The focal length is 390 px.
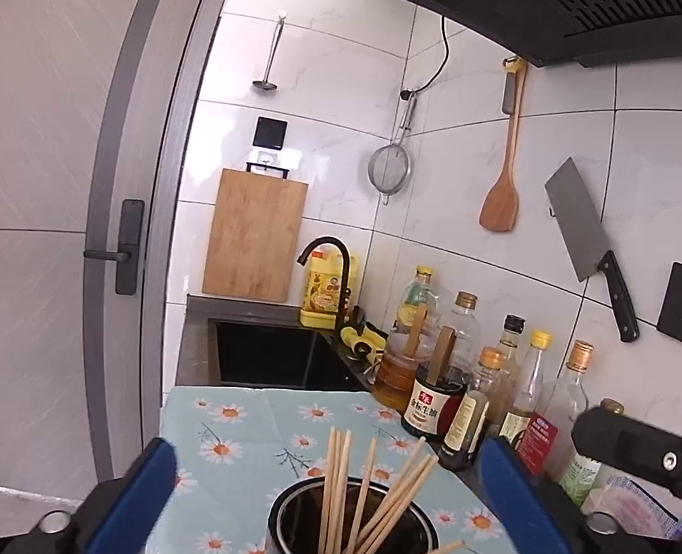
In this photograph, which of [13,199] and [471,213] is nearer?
[471,213]

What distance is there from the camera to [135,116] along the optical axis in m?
0.960

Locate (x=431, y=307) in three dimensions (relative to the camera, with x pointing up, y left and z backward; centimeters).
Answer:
(-5.4, -16.5, -70.6)

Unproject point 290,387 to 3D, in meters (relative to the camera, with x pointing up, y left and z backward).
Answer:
(-0.333, 0.152, -1.148)

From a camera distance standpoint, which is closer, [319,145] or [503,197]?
[503,197]

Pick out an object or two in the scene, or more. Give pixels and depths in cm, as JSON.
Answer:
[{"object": "door", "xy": [55, 213], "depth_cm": 93.5}]

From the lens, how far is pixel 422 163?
100.4cm

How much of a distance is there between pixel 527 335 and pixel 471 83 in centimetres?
60.6

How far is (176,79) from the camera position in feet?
3.190

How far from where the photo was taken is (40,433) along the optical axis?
1015mm

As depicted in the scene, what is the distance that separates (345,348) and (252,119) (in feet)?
2.307

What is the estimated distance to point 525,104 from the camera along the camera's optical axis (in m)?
0.651

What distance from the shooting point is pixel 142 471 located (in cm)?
8.3

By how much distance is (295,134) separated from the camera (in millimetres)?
1103

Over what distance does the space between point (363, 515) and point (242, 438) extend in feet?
1.103

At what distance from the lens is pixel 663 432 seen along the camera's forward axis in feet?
0.299

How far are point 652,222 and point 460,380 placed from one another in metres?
0.398

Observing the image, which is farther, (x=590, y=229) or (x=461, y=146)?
(x=461, y=146)
